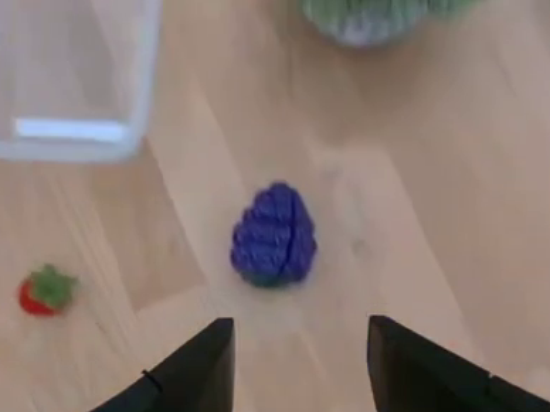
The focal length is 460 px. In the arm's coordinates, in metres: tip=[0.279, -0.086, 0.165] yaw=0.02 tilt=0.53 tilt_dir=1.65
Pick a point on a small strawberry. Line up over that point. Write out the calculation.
Small strawberry: at (44, 292)
Going straight down, the gripper lands at: (283, 334)
Gap right in the picture: about -0.144 m
Gap up in the picture: about 0.024 m
Picture right, in the arm's axes = (cos(yaw), sin(yaw)) = (cos(0.02), sin(0.02)) = (1.000, 0.020)
Picture up, in the arm's axes = (-sin(yaw), cos(yaw)) = (-0.020, 1.000)
Move = gap right * picture right + gap up * picture up = -0.144 * (1.000, 0.020) + 0.024 * (-0.020, 1.000) = (-0.144, 0.021) m
New position = tip + move = (0.279, -0.086) + (-0.144, 0.021) = (0.135, -0.065) m
Length of the move = sqrt((-0.144)^2 + 0.021^2) = 0.146 m
Lined up to begin with (within 0.02 m)? 0.146 >= 0.02, so no
